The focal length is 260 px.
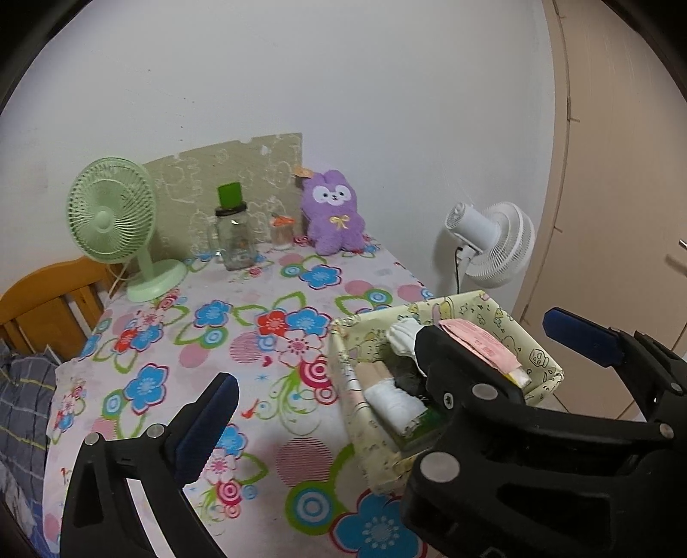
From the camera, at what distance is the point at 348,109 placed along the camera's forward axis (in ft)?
1.812

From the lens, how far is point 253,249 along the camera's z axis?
559 millimetres

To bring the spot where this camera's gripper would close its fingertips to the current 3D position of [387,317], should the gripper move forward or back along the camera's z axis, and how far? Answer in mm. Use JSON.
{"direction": "forward", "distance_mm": 136}

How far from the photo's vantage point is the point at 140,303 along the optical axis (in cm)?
45.4

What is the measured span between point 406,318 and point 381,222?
0.576 meters

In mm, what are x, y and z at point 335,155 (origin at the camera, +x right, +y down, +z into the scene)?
(-27, -379, 617)

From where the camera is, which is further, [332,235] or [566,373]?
[566,373]

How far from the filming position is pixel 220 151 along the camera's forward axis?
0.516 meters

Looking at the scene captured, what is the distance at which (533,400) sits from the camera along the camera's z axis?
0.552ft

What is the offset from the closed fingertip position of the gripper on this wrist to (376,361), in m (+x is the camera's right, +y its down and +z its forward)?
(0.034, 0.035, 0.163)

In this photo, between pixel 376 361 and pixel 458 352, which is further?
pixel 376 361

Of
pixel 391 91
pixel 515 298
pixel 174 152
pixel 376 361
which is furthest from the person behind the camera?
pixel 515 298

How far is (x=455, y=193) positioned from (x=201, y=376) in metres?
0.876

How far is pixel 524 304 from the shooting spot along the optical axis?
114.7 cm

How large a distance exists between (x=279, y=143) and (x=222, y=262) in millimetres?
328

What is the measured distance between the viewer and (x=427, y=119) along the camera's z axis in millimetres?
618

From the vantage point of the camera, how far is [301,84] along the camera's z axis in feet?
1.575

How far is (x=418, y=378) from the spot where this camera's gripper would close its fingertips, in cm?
12.9

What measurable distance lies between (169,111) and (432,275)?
0.997 m

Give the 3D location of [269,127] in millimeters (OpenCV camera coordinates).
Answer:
(-187, -420, 524)

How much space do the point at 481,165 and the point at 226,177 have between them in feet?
2.669

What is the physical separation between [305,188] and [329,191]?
6.4cm

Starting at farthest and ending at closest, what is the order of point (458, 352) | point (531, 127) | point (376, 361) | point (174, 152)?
point (531, 127), point (174, 152), point (376, 361), point (458, 352)

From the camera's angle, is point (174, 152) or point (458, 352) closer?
point (458, 352)

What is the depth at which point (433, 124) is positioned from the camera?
2.073ft

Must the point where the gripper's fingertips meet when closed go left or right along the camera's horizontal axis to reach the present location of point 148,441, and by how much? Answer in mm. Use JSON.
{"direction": "left", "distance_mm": 64}

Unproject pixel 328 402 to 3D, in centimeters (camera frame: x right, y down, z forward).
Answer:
(-2.1, 11.9, 29.0)
